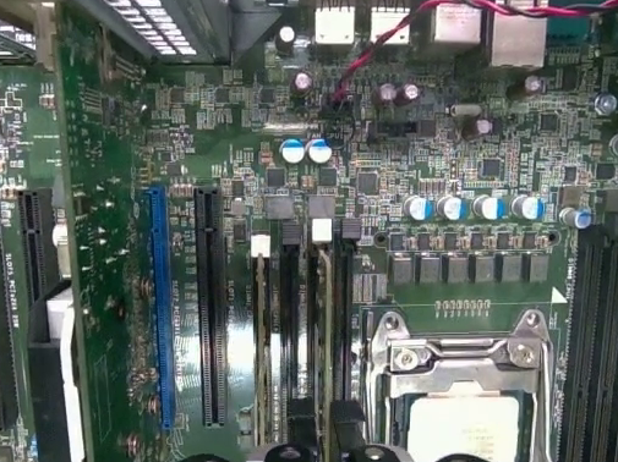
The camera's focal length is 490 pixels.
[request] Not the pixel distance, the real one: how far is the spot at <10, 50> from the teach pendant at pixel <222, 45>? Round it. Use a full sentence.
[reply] I can't tell, because I don't see any teach pendant.
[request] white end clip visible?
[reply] Yes
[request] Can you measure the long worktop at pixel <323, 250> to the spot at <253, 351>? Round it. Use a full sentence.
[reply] I'd need a view that shows the long worktop, and this one doesn't.
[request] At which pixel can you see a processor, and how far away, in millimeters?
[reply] <463, 429>, 189 mm
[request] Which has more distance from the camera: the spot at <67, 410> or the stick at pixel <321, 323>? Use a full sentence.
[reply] In terms of distance to the camera, between the stick at pixel <321, 323> and the spot at <67, 410> the larger belongs to the stick at pixel <321, 323>.
